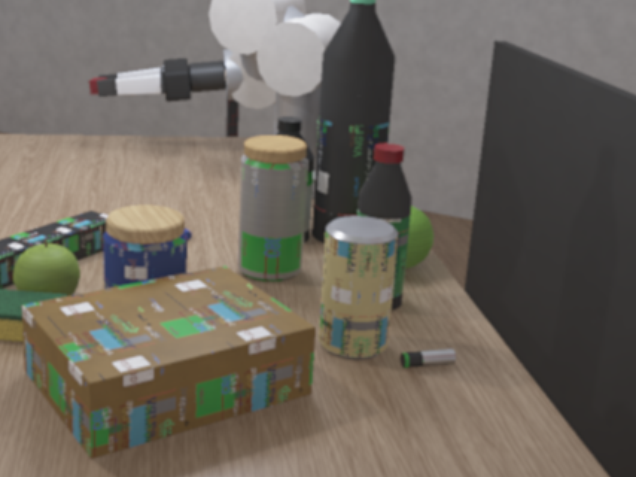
Please give distance of the sponge near (0, 313) from point (51, 370). (in mm)
Around 138mm.

Which is more close to camera, the sponge near (0, 313) or the bottle near (352, 109)?
The sponge.

Next, the distance between the jar near (271, 207) and the bottle near (352, 109). (in mm)
Around 177mm.

Which has more distance from the camera: the battery near (428, 358) or the jar near (271, 207)?
The jar.

Next: point (51, 370) or point (386, 136), which is closer to the camera?
Point (51, 370).

Straight-line distance, point (581, 297) to the battery near (428, 358) (mm)?
Around 556mm.

What's the z-distance of point (55, 321) from the camera (mm)?
Around 752mm.

